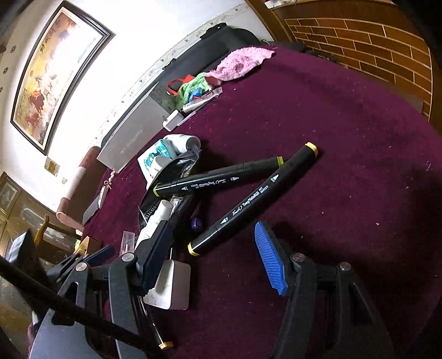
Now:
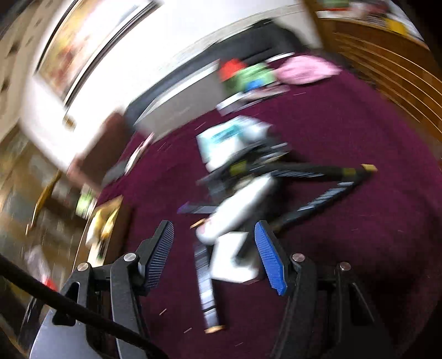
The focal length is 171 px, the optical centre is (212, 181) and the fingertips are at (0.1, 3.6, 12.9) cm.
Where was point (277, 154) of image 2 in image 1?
[192, 163]
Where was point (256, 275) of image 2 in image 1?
[183, 300]
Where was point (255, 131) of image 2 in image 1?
[181, 143]
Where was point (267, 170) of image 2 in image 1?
[190, 182]
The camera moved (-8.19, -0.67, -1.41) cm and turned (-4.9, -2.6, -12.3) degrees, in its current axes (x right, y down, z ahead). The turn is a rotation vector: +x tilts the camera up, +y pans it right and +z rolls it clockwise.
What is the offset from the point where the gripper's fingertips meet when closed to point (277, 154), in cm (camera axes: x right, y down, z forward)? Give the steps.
Same point in image 1: (192, 163)
Lens distortion: small
With the camera's turn undone = (192, 163) rotated by (4.9, 2.6, 12.3) degrees = (205, 145)
Disparity in x = 205 - 277 = -72 px
Pixels from centre = 205 - 212 = -7 px
Depth = (focal length * move right - pixels from centre * move ahead) / disparity = (171 * (-8.19) - (-7) * (-1.41)) / (-72) = (-1400.49 - 9.87) / (-72) = -1410.36 / (-72) = 19.6 cm
Right of the camera ~ 7.9 cm
Down from the camera ~ -3.3 cm
From the fingertips = (right, down, depth) - fingertips = (7.9, -3.3, 19.6) - (0.1, 3.6, 12.9) = (7.8, -6.9, 6.7) cm
Would closing now pinch that exact spot? no
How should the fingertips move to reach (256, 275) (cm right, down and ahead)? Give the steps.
Same point in image 1: (183, 300)
Lens distortion: too large to triangulate
Depth by eye ~ 14.1 cm
Right of the camera ~ 4.2 cm
Down from the camera ~ 8.9 cm
From the fingertips = (right, down, depth) - fingertips = (4.2, 8.9, 14.1) - (0.1, 3.6, 12.9) = (4.1, 5.3, 1.2) cm
Would closing now pinch that exact spot? no
